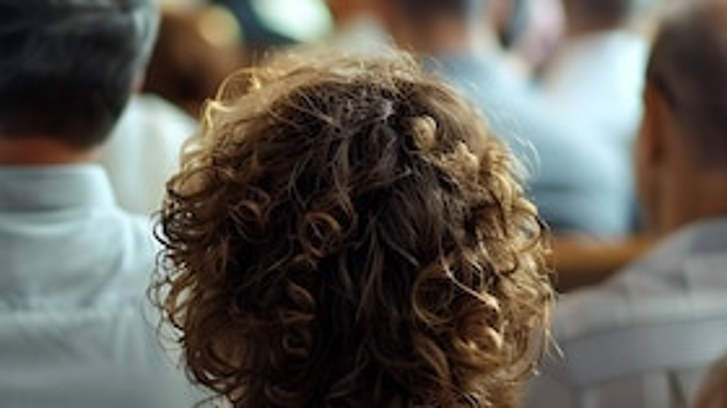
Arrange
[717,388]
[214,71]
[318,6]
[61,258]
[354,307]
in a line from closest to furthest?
[717,388]
[354,307]
[61,258]
[214,71]
[318,6]

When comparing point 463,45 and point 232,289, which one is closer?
point 232,289

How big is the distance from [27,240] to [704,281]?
31.9 inches

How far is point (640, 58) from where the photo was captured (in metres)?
7.39

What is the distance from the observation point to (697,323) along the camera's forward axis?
323cm

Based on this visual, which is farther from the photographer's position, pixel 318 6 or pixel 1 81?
pixel 318 6

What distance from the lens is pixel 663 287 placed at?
3278 mm

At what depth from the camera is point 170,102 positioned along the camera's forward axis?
5.48 m

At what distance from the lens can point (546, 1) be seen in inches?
431

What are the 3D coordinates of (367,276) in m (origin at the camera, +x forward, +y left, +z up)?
(1.93, 0.00, -0.05)

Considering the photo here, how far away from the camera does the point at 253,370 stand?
6.42 ft

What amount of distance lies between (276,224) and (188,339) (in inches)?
4.3

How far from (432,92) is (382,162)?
10 centimetres

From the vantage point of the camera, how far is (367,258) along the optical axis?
1939 millimetres

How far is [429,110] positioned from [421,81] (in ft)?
0.13

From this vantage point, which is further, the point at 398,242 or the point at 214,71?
the point at 214,71

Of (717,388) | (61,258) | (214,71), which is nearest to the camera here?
(717,388)

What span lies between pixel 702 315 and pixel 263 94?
133 centimetres

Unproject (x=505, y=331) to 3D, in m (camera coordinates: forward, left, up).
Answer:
(2.01, -0.10, -0.09)

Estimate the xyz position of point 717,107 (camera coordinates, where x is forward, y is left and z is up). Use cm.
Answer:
(340, -43, 12)

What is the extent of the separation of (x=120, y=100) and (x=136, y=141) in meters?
1.52

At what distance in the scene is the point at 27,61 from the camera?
3153mm

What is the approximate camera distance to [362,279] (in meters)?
1.93
